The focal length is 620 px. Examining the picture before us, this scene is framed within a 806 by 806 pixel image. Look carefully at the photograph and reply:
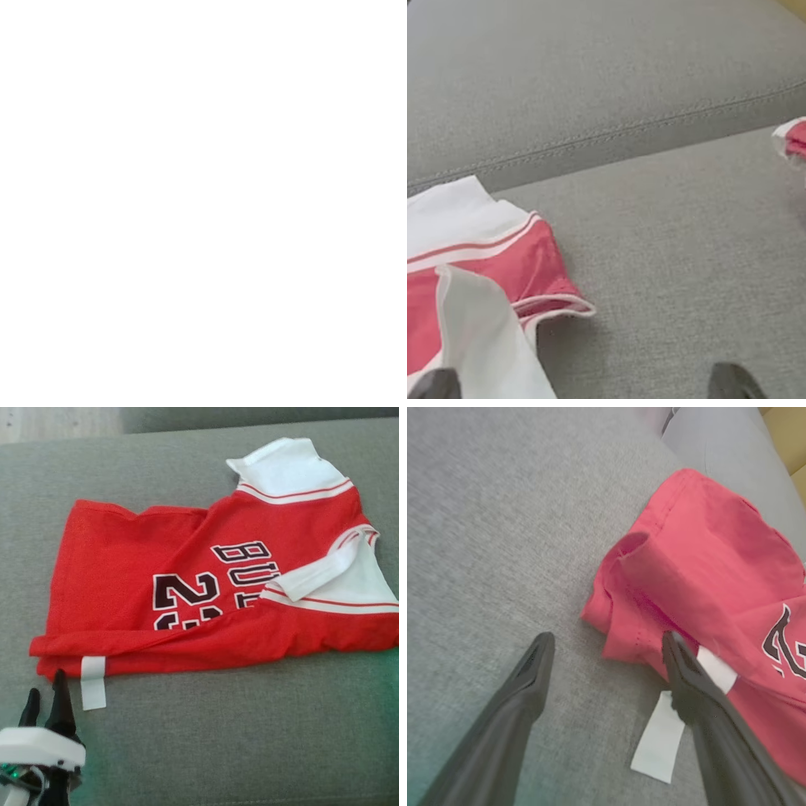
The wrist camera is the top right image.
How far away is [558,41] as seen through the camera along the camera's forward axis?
689 mm

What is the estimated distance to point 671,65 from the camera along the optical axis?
23.09 inches

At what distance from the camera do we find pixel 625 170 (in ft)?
1.28

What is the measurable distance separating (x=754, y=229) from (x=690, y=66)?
320 mm

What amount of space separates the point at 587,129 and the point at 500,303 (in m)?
0.36

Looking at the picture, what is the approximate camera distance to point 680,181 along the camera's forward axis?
350 millimetres

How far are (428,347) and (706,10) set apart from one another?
0.55 meters

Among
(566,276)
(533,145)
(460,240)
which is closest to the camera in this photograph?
(566,276)

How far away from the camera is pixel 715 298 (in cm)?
24.5

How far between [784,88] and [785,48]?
55 millimetres

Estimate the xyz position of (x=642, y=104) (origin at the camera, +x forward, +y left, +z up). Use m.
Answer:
(0.556, -0.030, 0.078)

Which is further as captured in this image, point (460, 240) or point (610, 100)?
point (610, 100)

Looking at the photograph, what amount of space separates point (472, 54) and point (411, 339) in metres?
0.54

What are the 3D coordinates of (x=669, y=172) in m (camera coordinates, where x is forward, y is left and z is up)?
(0.368, -0.036, 0.014)

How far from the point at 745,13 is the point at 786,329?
20.24 inches

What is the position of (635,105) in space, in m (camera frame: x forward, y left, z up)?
(0.557, -0.024, 0.077)

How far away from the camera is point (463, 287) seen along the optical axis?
0.20 metres

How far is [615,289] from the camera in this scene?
0.26 metres

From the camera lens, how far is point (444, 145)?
1.858 ft

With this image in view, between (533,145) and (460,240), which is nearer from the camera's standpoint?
(460,240)

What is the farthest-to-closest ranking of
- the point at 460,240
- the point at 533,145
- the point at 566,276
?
1. the point at 533,145
2. the point at 460,240
3. the point at 566,276

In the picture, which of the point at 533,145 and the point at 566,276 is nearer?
the point at 566,276

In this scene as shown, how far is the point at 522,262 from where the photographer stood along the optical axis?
10.71 inches
